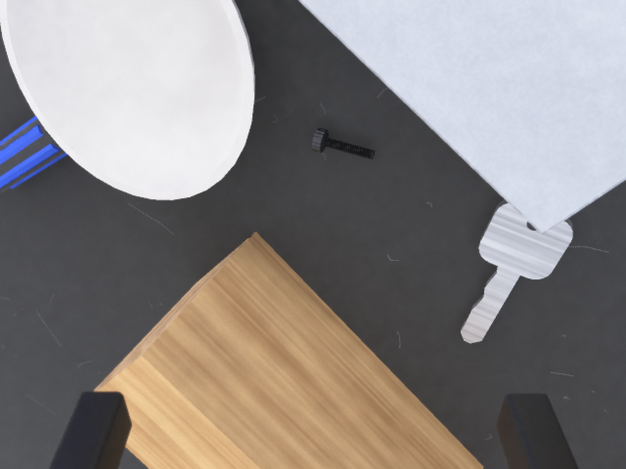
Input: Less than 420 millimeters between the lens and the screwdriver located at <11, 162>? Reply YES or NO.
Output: YES
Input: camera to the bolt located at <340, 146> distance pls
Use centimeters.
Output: 16.4 centimeters
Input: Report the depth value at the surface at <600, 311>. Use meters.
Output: 0.165 meters
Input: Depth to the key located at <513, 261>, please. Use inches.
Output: 6.4 inches
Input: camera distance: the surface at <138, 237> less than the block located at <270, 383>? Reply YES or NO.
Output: NO
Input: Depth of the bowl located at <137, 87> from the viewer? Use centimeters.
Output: 18.2 centimeters
